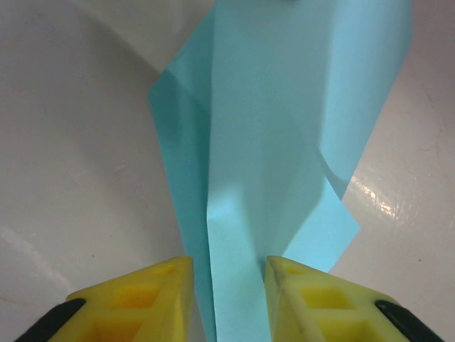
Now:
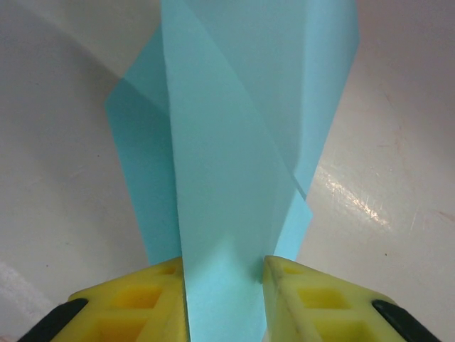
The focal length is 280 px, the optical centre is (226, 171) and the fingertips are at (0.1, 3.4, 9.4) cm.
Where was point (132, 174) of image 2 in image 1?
[172, 169]
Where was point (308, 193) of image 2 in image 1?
[345, 195]
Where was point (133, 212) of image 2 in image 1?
[172, 206]
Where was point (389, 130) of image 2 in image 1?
[430, 133]
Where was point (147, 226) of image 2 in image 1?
[185, 220]
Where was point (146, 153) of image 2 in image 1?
[186, 147]
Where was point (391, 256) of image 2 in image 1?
[425, 262]
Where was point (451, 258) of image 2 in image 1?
out of view
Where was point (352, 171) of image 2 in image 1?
[390, 174]
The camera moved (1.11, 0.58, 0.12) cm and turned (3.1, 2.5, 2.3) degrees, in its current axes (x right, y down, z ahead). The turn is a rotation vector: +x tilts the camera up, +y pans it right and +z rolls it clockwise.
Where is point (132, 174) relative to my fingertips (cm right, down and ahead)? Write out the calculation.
Same point in image 1: (172, 169)
Lens distortion: small
Without the rotation = (172, 169) rotated by (-3.1, -2.5, -2.3) degrees = (159, 187)
Shift in x = 159 - 132 = 27 px
Pixels from centre = 159 - 226 = -67 px
Depth = (focal length × move right - pixels from centre × move ahead) / shift = (280 × 1.11 - (-67) × 0.12) / 27 = (310.8 - (-8.04)) / 27 = 318.84 / 27 = 11.8 cm
Right of the camera = (x - centre x) × depth / focal length = (132 - 226) × 11.8 / 280 = -4.0 cm
Down from the camera = (y - centre y) × depth / focal length = (174 - 171) × 11.8 / 280 = 0.1 cm
Offset = (right, down, depth) - fingertips = (-4.0, 0.1, 11.8) - (0.1, 3.4, 9.4) = (-4.1, -3.3, 2.4) cm
If I closed now, would that point be between the fingertips? no
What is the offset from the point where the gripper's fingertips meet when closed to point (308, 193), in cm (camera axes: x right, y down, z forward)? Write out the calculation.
Same point in image 1: (345, 195)
Lens distortion: small
Without the rotation = (345, 195) rotated by (-3.1, -2.5, -2.3) degrees = (333, 205)
Shift in x = 333 - 308 = 25 px
Pixels from centre = 333 - 226 = 107 px
Depth = (focal length × move right - pixels from centre × move ahead) / shift = (280 × 1.11 - 107 × 0.12) / 25 = (310.8 - 12.84) / 25 = 297.96 / 25 = 11.9 cm
Right of the camera = (x - centre x) × depth / focal length = (308 - 226) × 11.9 / 280 = 3.5 cm
Down from the camera = (y - centre y) × depth / focal length = (193 - 171) × 11.9 / 280 = 0.9 cm
Offset = (right, down, depth) - fingertips = (3.5, 0.9, 11.9) - (0.1, 3.4, 9.4) = (3.4, -2.5, 2.5) cm
If I closed now, would that point be between the fingertips? no
